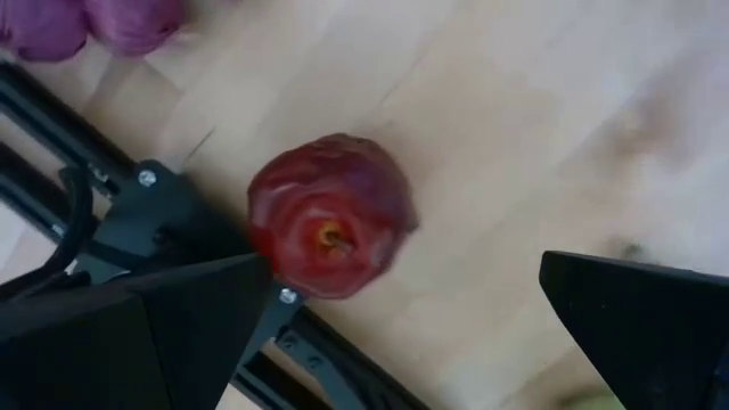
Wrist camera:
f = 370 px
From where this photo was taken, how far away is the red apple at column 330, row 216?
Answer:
0.147m
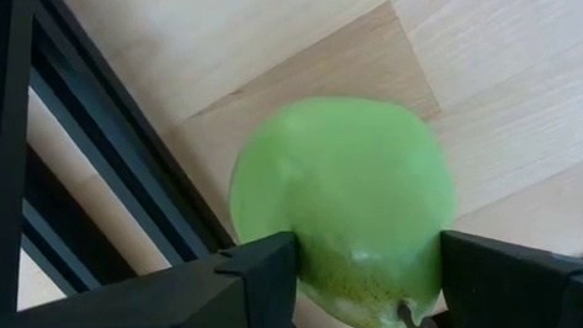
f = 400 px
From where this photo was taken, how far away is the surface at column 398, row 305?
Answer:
0.096m
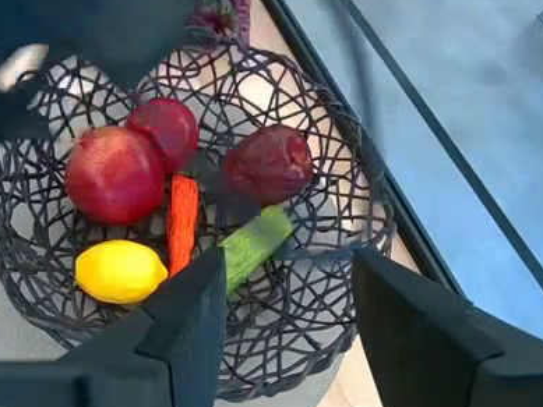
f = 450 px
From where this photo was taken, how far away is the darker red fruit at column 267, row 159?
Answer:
0.400m
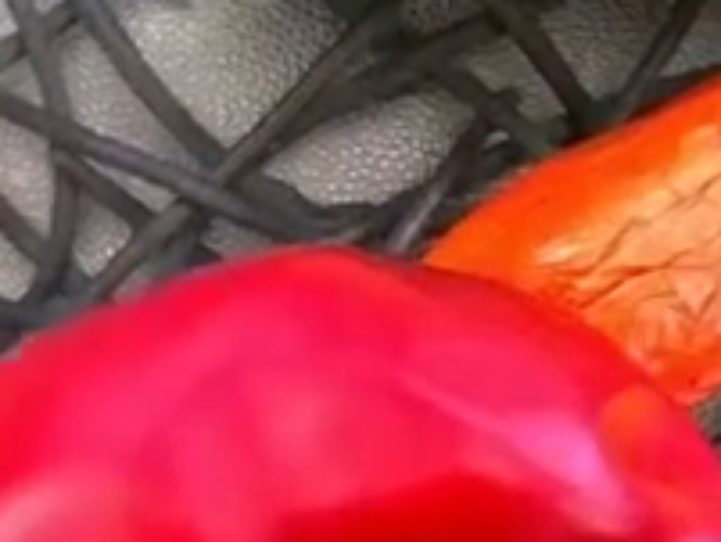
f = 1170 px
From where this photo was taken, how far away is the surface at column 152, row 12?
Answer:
0.164m
